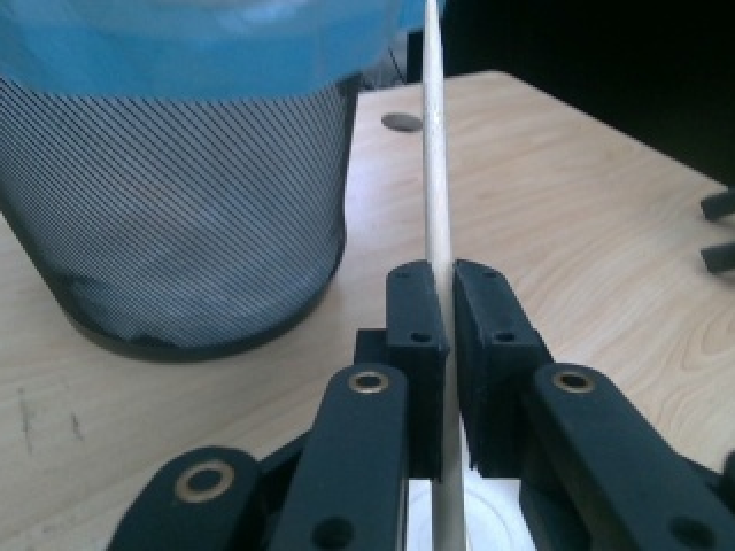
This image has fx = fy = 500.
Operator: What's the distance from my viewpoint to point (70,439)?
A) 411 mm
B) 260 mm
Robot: B)
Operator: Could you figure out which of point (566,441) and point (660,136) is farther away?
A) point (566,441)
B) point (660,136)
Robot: B)
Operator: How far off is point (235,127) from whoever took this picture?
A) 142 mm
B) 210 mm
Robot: B)
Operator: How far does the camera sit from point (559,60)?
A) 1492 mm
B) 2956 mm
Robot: A)
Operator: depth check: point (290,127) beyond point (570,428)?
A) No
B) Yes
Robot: B)
